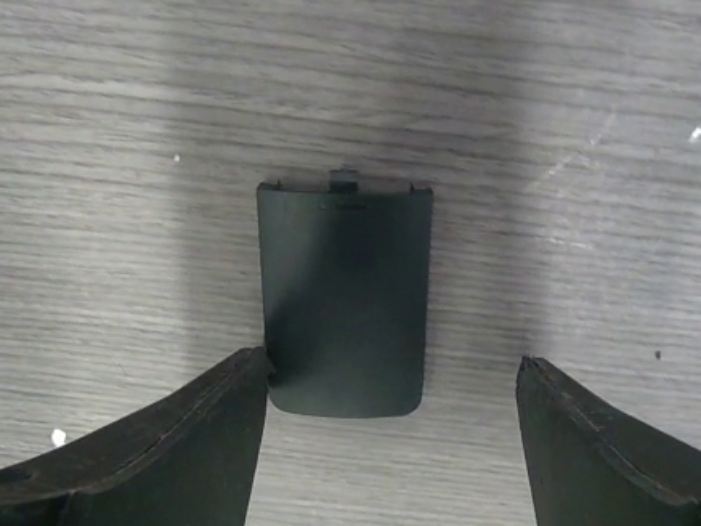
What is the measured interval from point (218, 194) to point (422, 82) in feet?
0.167

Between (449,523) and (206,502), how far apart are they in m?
0.087

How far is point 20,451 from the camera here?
0.171 meters

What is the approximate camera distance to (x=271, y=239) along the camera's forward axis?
14.0 centimetres

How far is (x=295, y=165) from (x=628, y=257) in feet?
0.256

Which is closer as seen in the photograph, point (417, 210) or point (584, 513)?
point (584, 513)

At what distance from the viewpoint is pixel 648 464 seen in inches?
3.09

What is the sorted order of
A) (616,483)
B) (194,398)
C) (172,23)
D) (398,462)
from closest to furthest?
(616,483) < (194,398) < (172,23) < (398,462)

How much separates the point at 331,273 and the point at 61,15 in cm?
7.5

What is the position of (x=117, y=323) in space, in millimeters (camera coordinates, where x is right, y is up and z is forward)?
(-56, -15, 156)

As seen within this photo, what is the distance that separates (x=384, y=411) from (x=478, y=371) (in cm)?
2.5

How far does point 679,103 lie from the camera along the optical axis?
0.420ft

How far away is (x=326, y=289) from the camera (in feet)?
0.461

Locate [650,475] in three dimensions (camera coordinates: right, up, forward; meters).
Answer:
(0.037, -0.027, 0.074)

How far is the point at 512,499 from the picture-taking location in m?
0.165

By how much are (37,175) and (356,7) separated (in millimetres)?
79

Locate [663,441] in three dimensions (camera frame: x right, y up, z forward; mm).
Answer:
(46, -26, 87)

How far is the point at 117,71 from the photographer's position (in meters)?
0.136

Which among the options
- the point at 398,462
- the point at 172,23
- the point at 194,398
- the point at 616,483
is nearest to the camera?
the point at 616,483

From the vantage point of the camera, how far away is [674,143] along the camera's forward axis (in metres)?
0.131

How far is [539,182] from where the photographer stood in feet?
0.447

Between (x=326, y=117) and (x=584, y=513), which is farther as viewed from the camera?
(x=326, y=117)

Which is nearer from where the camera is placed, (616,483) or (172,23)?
(616,483)
